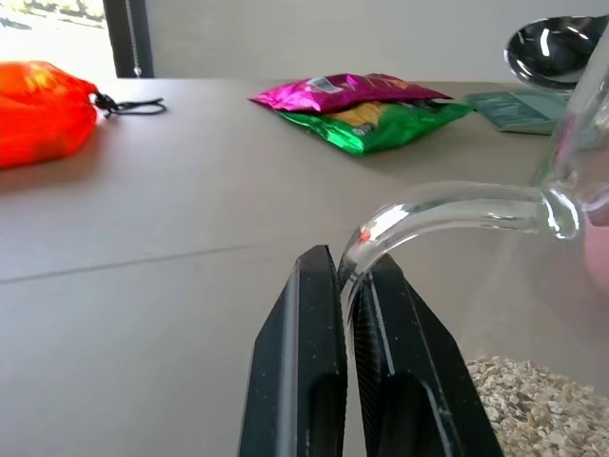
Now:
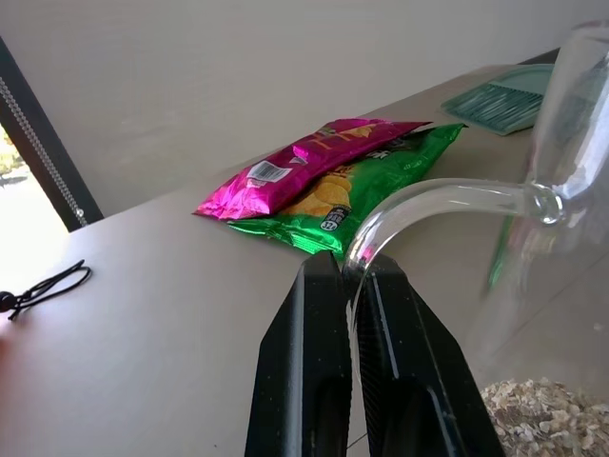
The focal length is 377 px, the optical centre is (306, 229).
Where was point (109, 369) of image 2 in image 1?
[187, 164]
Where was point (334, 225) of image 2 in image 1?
[362, 133]
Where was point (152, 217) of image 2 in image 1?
[215, 91]
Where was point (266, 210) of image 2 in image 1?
[318, 109]
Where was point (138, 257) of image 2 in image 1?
[204, 112]
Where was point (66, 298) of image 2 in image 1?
[147, 118]
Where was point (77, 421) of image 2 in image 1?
[168, 180]
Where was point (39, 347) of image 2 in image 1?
[130, 139]
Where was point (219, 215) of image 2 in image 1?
[273, 105]
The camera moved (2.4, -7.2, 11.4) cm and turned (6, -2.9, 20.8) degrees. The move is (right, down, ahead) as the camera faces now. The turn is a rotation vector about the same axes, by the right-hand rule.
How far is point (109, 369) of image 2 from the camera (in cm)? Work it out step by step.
Same point in image 1: (187, 164)
Lens distortion: small
Corrected for the turn = (187, 164) rotated by (-6, 2.9, -20.8) degrees = (200, 246)
Shift in y = 246 - 369 = -123 px
Pixels from centre = 246 - 229 = 17 px
Depth = (focal length · move down - pixels from centre · move ahead) / shift = (377 · (-7.2) - 17 · 11.4) / (-123) = (-2714.4 - 193.8) / (-123) = -2908.2 / (-123) = 23.6 cm
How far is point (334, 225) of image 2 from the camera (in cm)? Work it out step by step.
Same point in image 1: (362, 133)
Lens distortion: small
Corrected for the turn = (362, 133) rotated by (-6, 2.9, -20.8) degrees = (349, 156)
Shift in y = 156 - 225 = -69 px
Pixels from centre = 156 - 229 = -73 px
Depth = (focal length · move down - pixels from centre · move ahead) / shift = (377 · (-7.2) - (-73) · 11.4) / (-69) = (-2714.4 - (-832.2)) / (-69) = -1882.2 / (-69) = 27.3 cm
